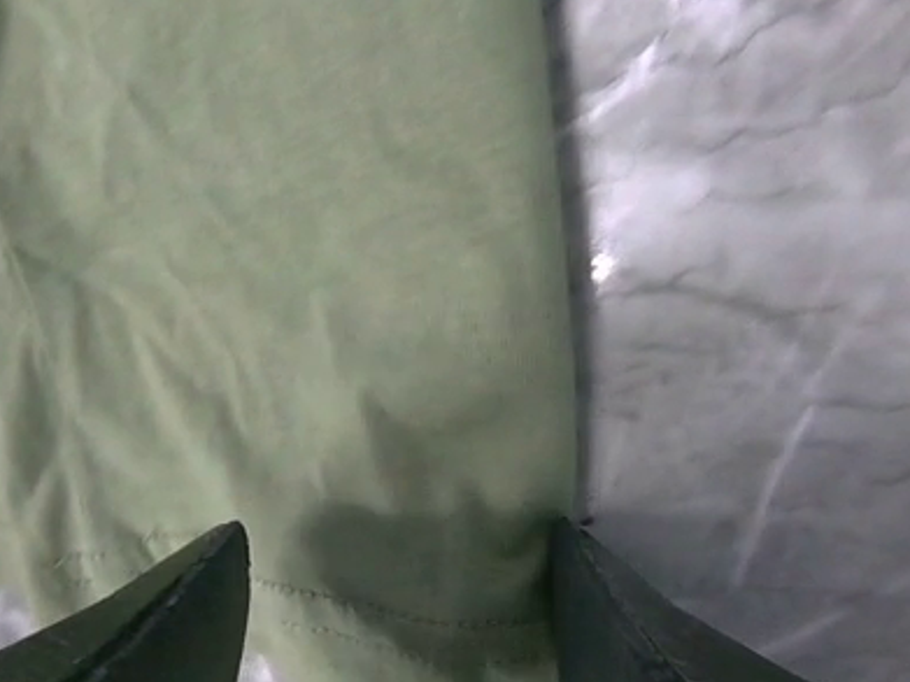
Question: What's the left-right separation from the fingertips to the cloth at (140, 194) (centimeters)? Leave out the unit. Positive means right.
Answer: -4.9

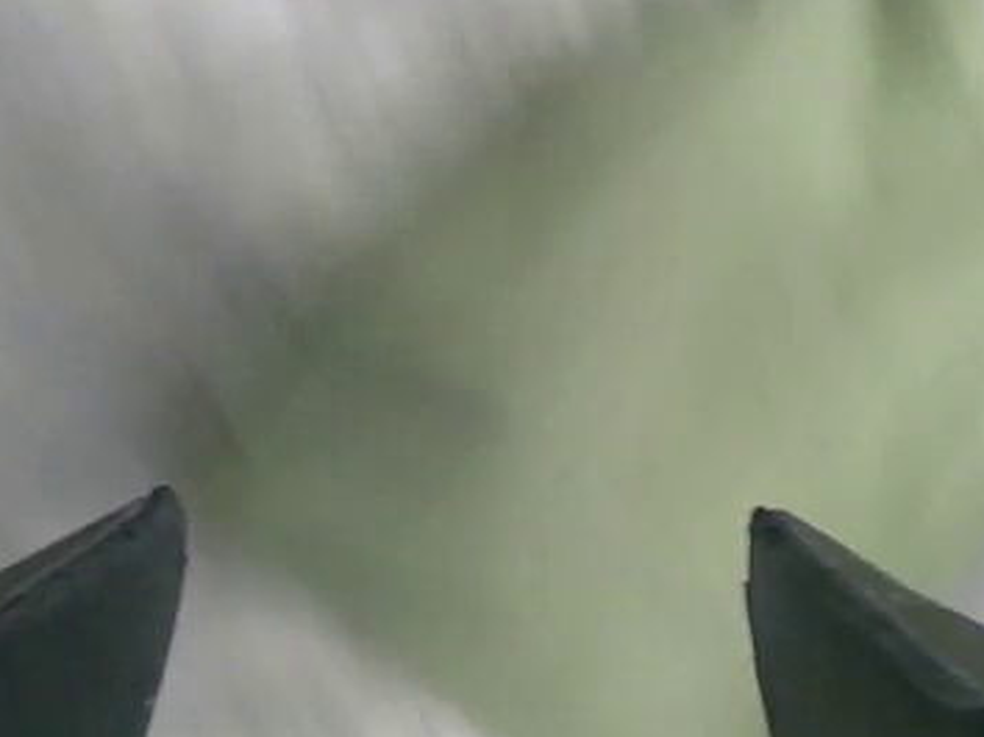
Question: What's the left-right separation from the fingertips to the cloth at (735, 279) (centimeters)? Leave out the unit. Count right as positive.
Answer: 7.0

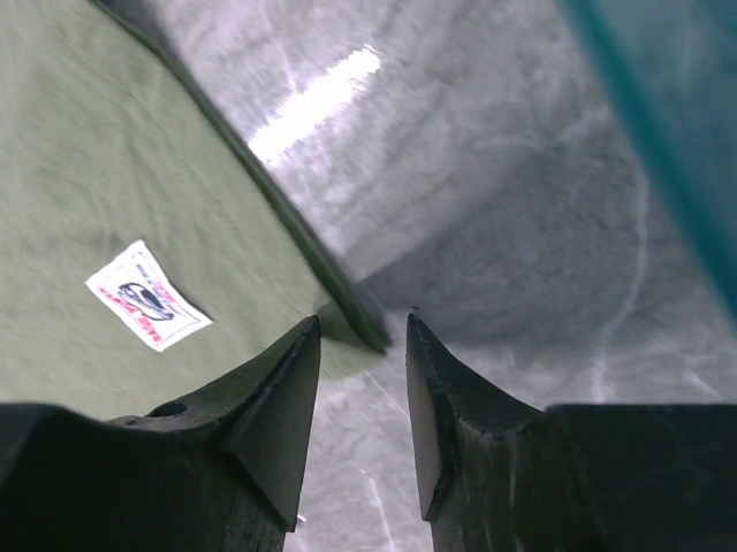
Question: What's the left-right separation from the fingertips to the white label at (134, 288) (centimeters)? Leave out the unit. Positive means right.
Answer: -9.2

